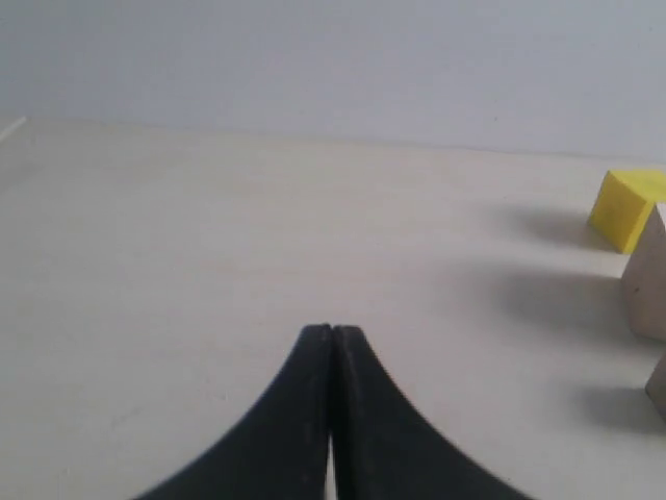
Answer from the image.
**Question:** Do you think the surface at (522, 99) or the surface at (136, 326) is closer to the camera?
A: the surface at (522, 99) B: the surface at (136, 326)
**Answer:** B: the surface at (136, 326)

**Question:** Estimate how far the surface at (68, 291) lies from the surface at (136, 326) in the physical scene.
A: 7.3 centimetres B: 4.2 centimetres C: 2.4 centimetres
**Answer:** A: 7.3 centimetres

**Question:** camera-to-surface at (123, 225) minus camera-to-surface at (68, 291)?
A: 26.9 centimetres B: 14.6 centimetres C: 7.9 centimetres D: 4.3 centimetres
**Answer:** C: 7.9 centimetres

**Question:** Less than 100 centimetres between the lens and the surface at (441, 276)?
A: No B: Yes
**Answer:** B: Yes

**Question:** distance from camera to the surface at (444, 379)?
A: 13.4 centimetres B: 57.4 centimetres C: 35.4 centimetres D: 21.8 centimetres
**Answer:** C: 35.4 centimetres

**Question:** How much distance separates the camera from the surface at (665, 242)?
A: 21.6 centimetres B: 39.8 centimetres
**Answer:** B: 39.8 centimetres

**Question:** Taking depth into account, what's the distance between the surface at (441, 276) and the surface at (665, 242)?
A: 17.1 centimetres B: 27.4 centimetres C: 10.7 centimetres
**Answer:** A: 17.1 centimetres

